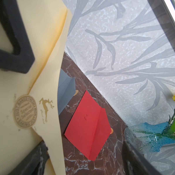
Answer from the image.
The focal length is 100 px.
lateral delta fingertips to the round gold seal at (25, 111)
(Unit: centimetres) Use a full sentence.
The arm's lateral step to align the jaws with the round gold seal at (25, 111) is 5 centimetres to the left.
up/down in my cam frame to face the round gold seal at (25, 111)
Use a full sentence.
To point right at the round gold seal at (25, 111), the image-frame shift for the gripper is up.
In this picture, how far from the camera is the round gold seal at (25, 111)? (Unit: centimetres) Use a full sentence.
The z-distance from the camera to the round gold seal at (25, 111) is 9 centimetres.
